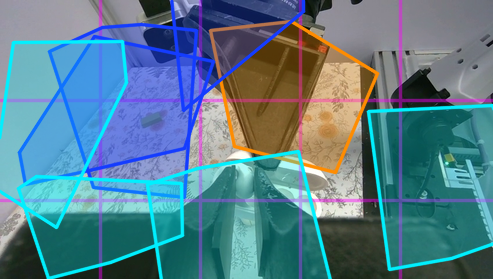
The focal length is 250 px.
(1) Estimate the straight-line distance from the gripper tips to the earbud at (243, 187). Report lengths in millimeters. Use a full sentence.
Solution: The earbud at (243, 187) lies roughly 10 mm from the fingertips.
